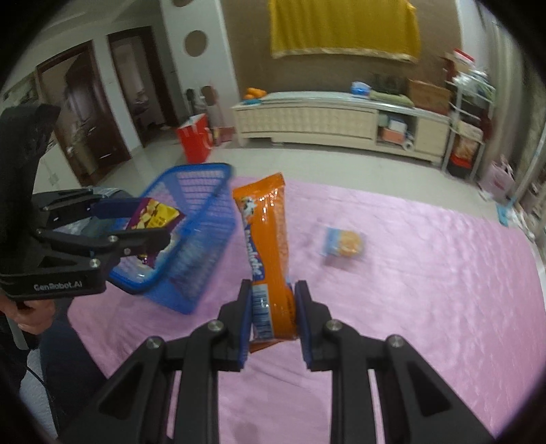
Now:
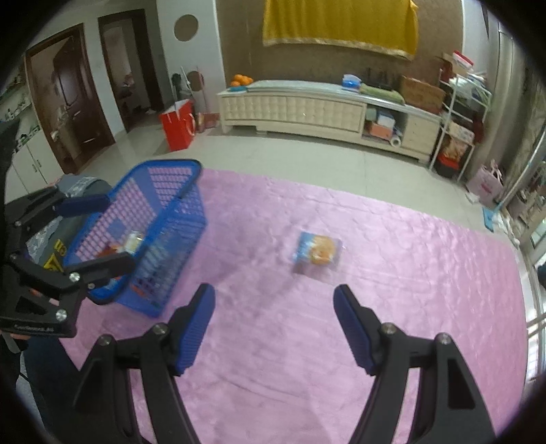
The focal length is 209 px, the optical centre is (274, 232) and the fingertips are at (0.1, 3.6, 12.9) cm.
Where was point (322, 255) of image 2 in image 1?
[349, 247]
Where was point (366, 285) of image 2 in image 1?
[391, 274]
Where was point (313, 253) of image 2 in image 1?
[341, 246]
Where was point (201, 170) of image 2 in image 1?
[232, 172]
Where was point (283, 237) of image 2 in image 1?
[311, 234]
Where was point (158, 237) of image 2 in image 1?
[190, 238]
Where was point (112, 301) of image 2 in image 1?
[146, 295]
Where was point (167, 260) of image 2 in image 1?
[199, 259]
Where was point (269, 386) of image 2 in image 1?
[303, 374]
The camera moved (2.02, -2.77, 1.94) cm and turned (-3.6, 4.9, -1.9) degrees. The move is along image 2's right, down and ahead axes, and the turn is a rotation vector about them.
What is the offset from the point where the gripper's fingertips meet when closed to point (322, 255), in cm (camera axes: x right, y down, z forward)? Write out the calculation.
In image 1: (349, 247)
Lens distortion: small
Corrected for the turn = (349, 247) rotated by (3.6, -4.9, 1.9) degrees = (329, 236)
Parallax in y = 236 - 255 = -19 px
Pixels from centre = 236 - 232 = 4 px
Depth = (focal length * move down - pixels from centre * move ahead) / parallax = (209 * (-2.77) - 4 * 1.94) / (-19) = (-578.93 - 7.76) / (-19) = -586.69 / (-19) = 30.9 cm
Right of the camera: about 7.3 cm
Down from the camera: about 3.5 cm
Offset = (right, down, depth) - fingertips = (7.3, 3.5, 30.9) - (0.1, 3.6, 12.9) = (7.2, -0.1, 18.0) cm
Between the fingers? no
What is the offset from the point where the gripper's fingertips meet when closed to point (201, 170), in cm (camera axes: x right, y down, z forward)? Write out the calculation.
In image 1: (232, 172)
Lens distortion: too large to triangulate
Estimated depth: about 30.4 cm
Right of the camera: about -11.4 cm
Down from the camera: about -9.6 cm
Offset = (right, down, depth) - fingertips = (-11.4, -9.6, 30.4) - (0.1, 3.6, 12.9) = (-11.5, -13.2, 17.5) cm
Between the fingers? no
